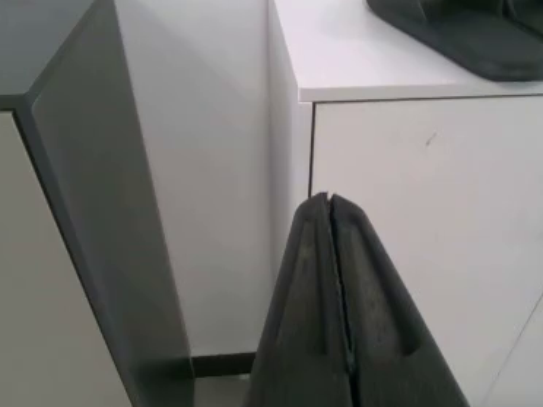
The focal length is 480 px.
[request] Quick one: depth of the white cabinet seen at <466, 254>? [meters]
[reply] 0.467 m
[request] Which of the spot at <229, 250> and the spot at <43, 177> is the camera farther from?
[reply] The spot at <229, 250>
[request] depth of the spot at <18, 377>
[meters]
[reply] 0.550 m
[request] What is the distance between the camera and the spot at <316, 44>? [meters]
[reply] 0.401 m
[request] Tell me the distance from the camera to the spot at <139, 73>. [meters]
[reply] 0.652 m
